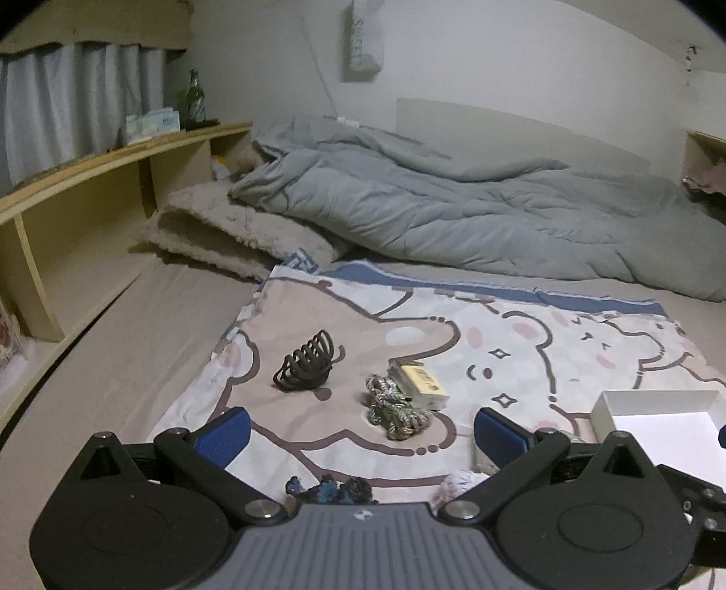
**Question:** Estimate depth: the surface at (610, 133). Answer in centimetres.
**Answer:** 93.1 cm.

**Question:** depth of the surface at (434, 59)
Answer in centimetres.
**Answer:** 91.3 cm.

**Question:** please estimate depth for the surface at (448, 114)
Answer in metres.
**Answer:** 1.025 m.

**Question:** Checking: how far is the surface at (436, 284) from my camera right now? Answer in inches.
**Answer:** 26.9 in.

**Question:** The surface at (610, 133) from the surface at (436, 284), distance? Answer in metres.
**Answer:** 1.152 m.

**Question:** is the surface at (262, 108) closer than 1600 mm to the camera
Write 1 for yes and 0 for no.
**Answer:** 1

